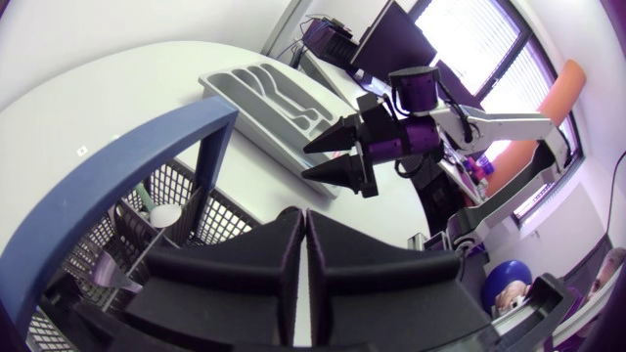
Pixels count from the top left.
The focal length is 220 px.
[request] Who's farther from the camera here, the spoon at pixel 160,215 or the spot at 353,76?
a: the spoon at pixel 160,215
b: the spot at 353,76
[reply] b
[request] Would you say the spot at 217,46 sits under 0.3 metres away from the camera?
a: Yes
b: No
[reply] b
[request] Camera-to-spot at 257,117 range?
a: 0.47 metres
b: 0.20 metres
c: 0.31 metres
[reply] a
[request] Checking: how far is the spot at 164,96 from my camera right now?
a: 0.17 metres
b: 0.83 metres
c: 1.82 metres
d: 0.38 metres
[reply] d
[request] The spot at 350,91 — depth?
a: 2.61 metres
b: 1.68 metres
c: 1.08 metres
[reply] c
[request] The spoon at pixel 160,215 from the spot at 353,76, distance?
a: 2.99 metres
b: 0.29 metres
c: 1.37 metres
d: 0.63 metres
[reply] c
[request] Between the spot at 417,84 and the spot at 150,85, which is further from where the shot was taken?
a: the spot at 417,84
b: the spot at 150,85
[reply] b
